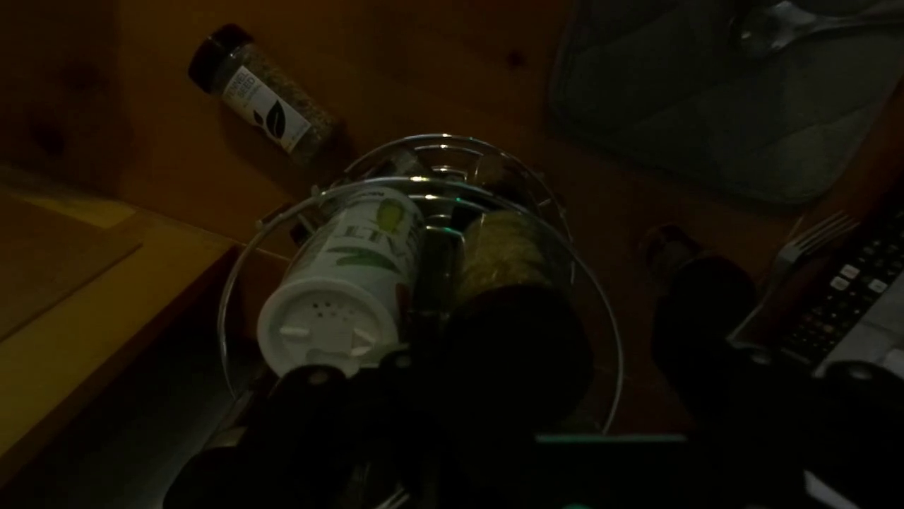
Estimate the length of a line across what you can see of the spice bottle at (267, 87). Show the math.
Physical span ~ 3.8 cm
Edge pixels: (242, 117), (282, 71)
Span in pixels = sqrt((282 - 242)**2 + (117 - 71)**2) = 61 px
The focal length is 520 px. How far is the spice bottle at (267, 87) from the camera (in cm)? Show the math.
Distance from the camera = focal length * physical span / span in pixels = 520 * 3.8 / 61 = 32.4 cm
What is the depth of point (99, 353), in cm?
26.9
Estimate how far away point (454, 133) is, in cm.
36.0
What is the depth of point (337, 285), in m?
0.146
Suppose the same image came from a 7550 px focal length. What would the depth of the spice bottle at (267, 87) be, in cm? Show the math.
Distance from the camera = focal length * physical span / span in pixels = 7550 * 3.8 / 61 = 470.3 cm
